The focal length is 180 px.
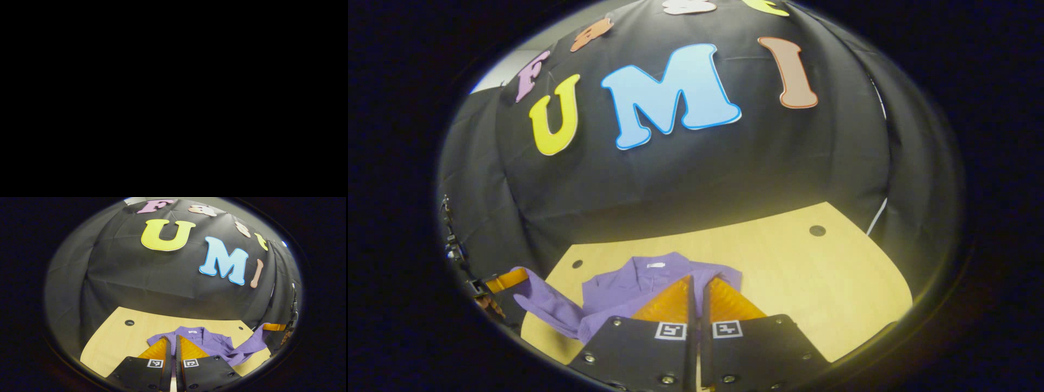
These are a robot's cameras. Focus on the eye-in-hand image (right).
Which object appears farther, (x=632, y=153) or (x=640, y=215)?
(x=640, y=215)

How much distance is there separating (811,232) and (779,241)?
4.39 inches

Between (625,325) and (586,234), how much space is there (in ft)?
2.27

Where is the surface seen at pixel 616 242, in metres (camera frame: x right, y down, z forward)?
(-0.310, 0.184, 0.611)

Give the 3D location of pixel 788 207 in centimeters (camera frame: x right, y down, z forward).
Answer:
(30.9, 2.4, 53.0)

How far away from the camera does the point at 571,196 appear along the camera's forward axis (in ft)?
1.72

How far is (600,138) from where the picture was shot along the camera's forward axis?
0.44 m

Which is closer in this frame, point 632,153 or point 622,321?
point 622,321

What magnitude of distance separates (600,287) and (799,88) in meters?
0.86

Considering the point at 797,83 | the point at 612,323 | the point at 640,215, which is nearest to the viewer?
the point at 612,323

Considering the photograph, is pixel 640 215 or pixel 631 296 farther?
pixel 640 215

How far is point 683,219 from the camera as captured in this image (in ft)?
1.82

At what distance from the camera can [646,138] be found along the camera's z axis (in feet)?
1.41

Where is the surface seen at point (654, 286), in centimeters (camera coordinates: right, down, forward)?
(-10.6, 24.8, 38.7)

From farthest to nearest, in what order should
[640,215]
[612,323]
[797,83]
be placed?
[640,215] → [797,83] → [612,323]

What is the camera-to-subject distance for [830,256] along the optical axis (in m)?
0.32

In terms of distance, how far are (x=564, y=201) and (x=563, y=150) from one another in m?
0.23

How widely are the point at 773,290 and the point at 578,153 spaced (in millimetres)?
687

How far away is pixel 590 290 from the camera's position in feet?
1.23

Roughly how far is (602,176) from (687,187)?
27.5 cm

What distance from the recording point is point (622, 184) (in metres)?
0.50

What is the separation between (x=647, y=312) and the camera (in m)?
0.08

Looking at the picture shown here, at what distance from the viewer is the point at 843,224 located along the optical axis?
390mm
